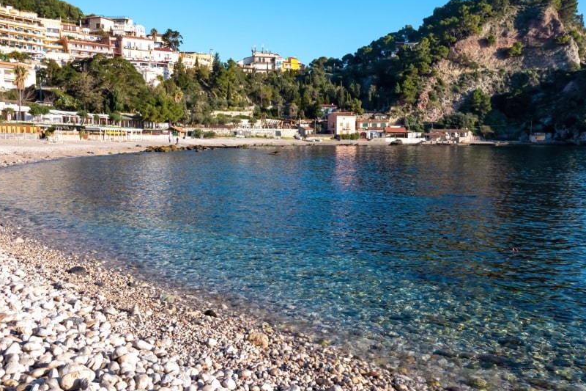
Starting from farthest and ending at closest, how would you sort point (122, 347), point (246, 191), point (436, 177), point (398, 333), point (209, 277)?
point (436, 177) → point (246, 191) → point (209, 277) → point (398, 333) → point (122, 347)

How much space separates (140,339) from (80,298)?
2.90m

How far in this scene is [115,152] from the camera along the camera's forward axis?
6761 centimetres

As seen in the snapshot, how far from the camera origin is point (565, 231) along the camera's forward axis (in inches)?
760

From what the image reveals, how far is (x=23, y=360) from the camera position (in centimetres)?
638

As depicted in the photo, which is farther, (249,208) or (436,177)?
(436,177)

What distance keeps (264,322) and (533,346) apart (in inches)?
219

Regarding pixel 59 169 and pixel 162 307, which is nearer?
pixel 162 307

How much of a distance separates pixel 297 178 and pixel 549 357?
32.9m

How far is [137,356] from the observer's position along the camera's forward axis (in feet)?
23.2

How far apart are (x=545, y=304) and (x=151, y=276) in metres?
10.5

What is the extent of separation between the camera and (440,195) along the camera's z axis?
29894 mm

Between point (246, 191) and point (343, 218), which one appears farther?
point (246, 191)

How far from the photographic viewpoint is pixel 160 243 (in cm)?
1697

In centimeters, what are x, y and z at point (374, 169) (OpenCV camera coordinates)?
(912, -285, 4978)

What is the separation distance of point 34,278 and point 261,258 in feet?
21.4

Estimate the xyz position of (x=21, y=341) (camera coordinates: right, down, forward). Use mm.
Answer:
(-4145, 2231, 7045)

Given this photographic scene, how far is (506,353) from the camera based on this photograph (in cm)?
853

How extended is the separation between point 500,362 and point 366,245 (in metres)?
9.00

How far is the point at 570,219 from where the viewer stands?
21910mm

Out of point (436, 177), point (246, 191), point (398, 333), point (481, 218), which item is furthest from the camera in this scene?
point (436, 177)

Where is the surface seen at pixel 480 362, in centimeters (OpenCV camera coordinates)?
(347, 309, 819)

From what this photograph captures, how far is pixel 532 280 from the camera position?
12853 mm
